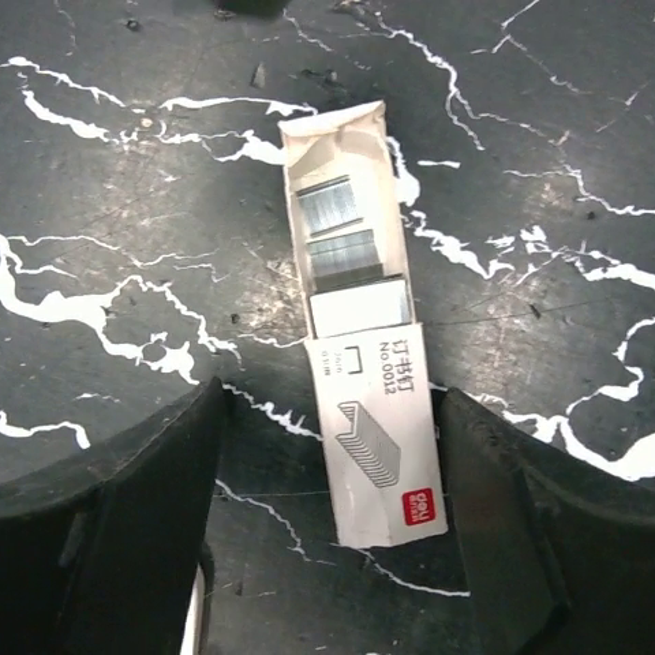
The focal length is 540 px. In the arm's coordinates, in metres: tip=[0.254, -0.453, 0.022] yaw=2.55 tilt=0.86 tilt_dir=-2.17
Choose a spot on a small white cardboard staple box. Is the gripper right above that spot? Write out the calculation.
Small white cardboard staple box: pixel (365, 344)
Where the gripper would land: (328, 398)
Offset right in the image ≈ 0.010 m
Offset up in the image ≈ 0.016 m
Image right, in the arm's axes = (cos(yaw), sin(yaw)) = (cos(2.55), sin(2.55)) = (-0.830, 0.558)
Image up, in the arm's axes = (-sin(yaw), cos(yaw)) = (-0.558, -0.830)
Move = offset right * image right + offset up * image up = 0.010 * (-0.830, 0.558) + 0.016 * (-0.558, -0.830) = (-0.017, -0.008) m
New position = tip + move = (0.254, -0.453) + (-0.017, -0.008) = (0.237, -0.461) m
Distance to move = sqrt((-0.017)^2 + (-0.008)^2) = 0.019 m
Lined up (within 0.02 m)? 0.019 < 0.02, so yes
